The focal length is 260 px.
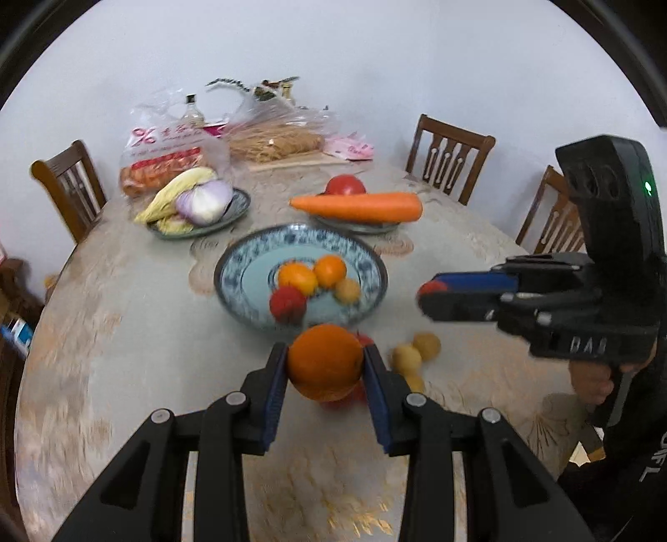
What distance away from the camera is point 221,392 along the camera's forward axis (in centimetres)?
17.0

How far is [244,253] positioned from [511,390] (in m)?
0.32

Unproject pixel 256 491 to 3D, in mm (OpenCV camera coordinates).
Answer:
(-42, 131, 119)

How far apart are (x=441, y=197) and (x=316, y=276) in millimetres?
452

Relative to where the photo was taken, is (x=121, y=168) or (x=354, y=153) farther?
(x=354, y=153)

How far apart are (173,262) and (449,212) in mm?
498

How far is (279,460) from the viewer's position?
13.8 centimetres

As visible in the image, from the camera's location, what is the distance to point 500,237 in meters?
0.41

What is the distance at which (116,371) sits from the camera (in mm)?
163

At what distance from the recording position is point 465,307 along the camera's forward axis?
0.12 m

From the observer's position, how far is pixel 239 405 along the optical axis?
7.3 centimetres

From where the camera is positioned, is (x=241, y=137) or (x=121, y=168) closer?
(x=121, y=168)

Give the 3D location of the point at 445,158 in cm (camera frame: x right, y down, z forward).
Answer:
(57.0, -59.1, 98.9)

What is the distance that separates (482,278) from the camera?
13.9cm

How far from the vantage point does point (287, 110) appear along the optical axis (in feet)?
1.93

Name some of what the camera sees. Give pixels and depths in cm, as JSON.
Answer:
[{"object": "tomato", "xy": [345, 185], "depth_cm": 36.5}, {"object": "bottle", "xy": [192, 111], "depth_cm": 59.3}, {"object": "plate", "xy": [239, 208], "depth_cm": 37.3}, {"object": "long carrot", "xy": [358, 206], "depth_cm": 32.7}, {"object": "blue-patterned bowl", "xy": [234, 259], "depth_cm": 27.1}]

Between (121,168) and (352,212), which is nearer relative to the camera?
(352,212)

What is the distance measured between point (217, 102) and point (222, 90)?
6.0 cm
